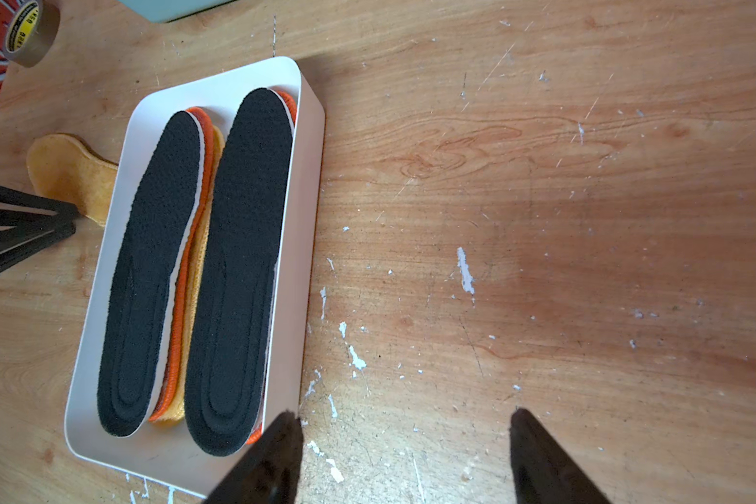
Q1. if the gripper shifts left, is it moving toward the white storage box at pixel <159, 452>?
A1. yes

Q2. Which lateral direction should the end effector move to get clear of the black insole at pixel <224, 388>?
A2. right

